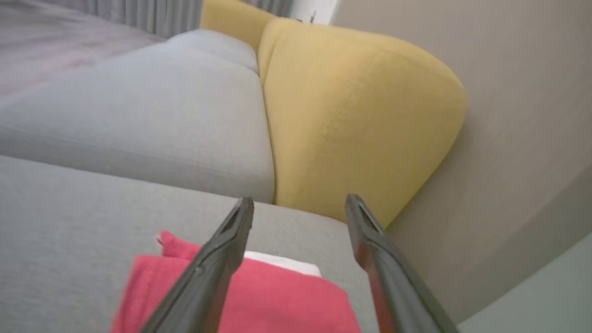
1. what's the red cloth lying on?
the grey sofa seat
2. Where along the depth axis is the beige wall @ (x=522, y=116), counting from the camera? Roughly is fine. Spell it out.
Thirty-nine centimetres.
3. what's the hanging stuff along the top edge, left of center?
It looks like grey pleated curtains.
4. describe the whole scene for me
A wrist view of a grey sofa with a yellow backrest, next to a plain beige-grey wall. A folded red cloth with a bit of white showing lies on the seat near the two dark gripper fingers. There are grey curtains in the background at the top.
